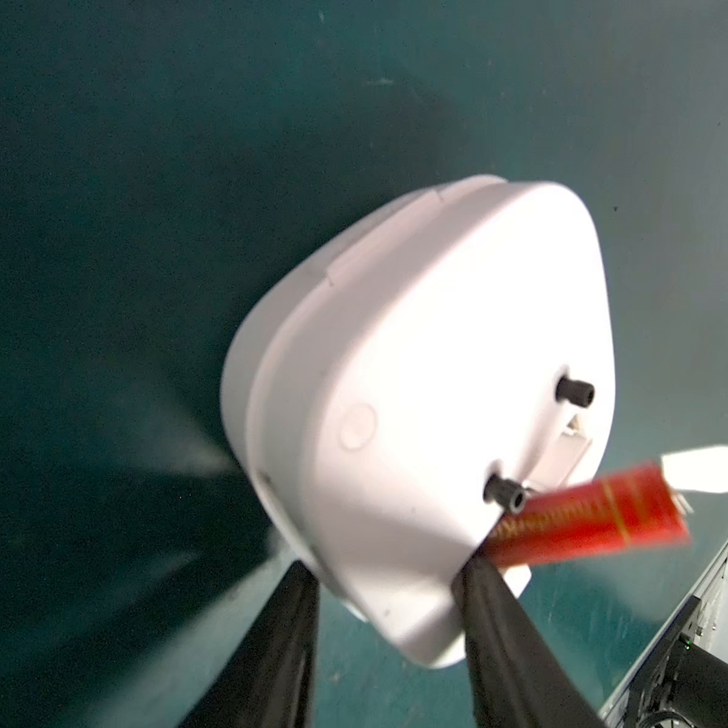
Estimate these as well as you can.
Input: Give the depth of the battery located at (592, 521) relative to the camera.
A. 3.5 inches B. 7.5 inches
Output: A.
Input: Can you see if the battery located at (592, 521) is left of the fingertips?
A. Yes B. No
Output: B.
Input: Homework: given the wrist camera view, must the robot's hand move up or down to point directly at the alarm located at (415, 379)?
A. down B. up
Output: B.
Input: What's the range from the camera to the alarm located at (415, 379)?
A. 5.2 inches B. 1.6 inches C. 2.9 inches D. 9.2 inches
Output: C.
